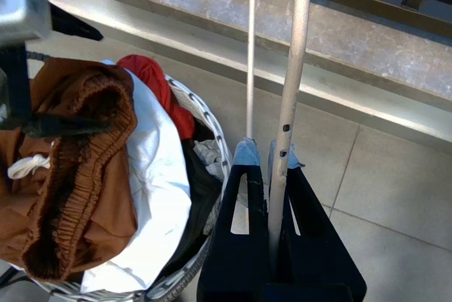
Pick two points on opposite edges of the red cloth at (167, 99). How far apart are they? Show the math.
Actual size ≈ 15.4 cm
Endpoints: (129, 54), (195, 131)
Size in pixels = sqrt((195 - 129)^2 + (131 - 54)^2) = 101 px
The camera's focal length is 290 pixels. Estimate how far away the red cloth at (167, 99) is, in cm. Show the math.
Distance = focal length * actual size / size in pixels = 290 * 15.4 / 101 = 44.2 cm
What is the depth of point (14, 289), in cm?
48.5
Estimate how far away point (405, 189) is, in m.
0.715
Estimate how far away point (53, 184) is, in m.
0.298
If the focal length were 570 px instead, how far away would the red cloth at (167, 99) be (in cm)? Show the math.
Distance = focal length * actual size / size in pixels = 570 * 15.4 / 101 = 86.9 cm
